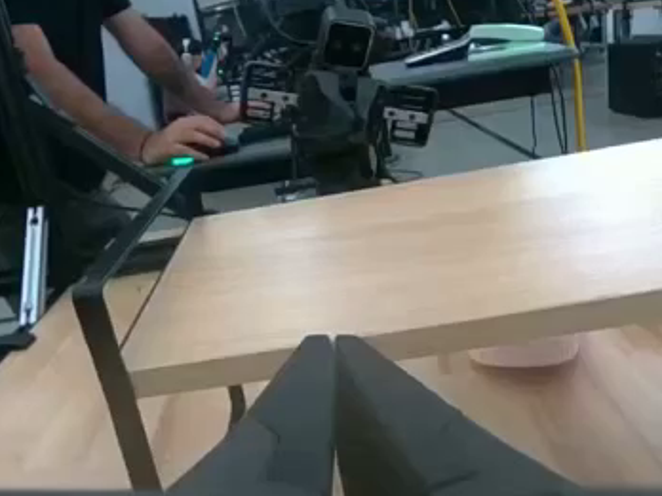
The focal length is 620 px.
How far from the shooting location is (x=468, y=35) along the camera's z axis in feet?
3.58

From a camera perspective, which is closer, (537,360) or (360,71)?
(537,360)

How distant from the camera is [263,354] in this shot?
21.3cm

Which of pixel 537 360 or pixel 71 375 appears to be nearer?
pixel 537 360

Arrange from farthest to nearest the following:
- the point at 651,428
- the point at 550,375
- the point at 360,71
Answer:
the point at 360,71, the point at 550,375, the point at 651,428

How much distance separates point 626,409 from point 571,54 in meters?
0.72

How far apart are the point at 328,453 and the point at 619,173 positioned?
32.2cm

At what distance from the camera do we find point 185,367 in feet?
0.70

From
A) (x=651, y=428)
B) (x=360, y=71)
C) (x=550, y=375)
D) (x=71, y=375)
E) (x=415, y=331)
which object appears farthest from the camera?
(x=360, y=71)

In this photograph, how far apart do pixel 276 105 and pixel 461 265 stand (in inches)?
14.41

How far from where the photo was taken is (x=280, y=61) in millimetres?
619

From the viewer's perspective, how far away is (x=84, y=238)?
31.34 inches

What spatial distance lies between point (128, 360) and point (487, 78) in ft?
2.95

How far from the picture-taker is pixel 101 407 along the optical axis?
0.48 m

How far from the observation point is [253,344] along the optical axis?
0.715ft

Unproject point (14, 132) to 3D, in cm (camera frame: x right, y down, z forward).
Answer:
(-36.7, -13.5, 68.9)

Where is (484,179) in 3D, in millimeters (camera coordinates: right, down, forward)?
(90, -41, 375)

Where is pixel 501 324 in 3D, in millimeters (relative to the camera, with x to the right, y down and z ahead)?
(57, 26, 215)

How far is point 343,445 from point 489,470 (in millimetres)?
32

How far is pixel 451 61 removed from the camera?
1.10 meters

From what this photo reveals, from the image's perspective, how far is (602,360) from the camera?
43.9 centimetres

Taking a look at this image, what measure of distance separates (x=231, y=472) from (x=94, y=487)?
0.38 meters

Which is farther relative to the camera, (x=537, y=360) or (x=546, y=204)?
(x=537, y=360)
